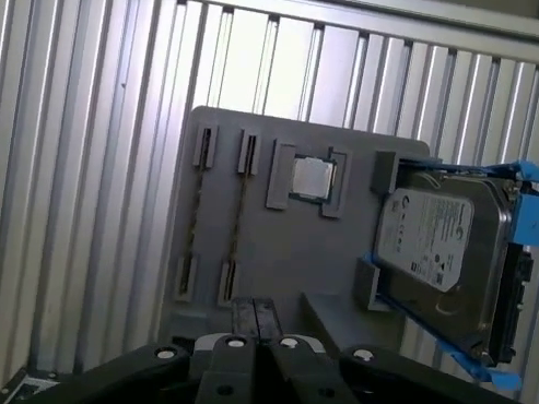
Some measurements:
Is the thin dark strip near 196,214 to the left or right of the silver hard drive in the image?
[a] left [b] right
[a] left
What 3D move in camera directions (left/right, up/down, forward/back) takes the square processor chip near 314,176 to the position of the twin strip near 236,232?
[a] 6.4 cm left / 4.6 cm up / 0.5 cm forward [b] 6.4 cm left / 4.6 cm down / 0.5 cm forward [c] 6.4 cm right / 4.6 cm down / 0.5 cm forward [d] 6.4 cm right / 4.6 cm up / 0.5 cm forward
[b] 6.4 cm left / 4.6 cm down / 0.5 cm forward
If the grey holder near 293,253 were picked up and set down at the silver hard drive, which way would it have moved across the image: left or right?
[a] left [b] right
[b] right
Does the square processor chip have a width smaller than 5.9 cm?
[a] Yes [b] No
[a] Yes
Considering only the vertical axis of the image, is the square processor chip down or up from the silver hard drive?
[a] down [b] up
[b] up
which way does the grey holder near 293,253 move in the image to get to the square processor chip, up or down?
[a] down [b] up
[b] up
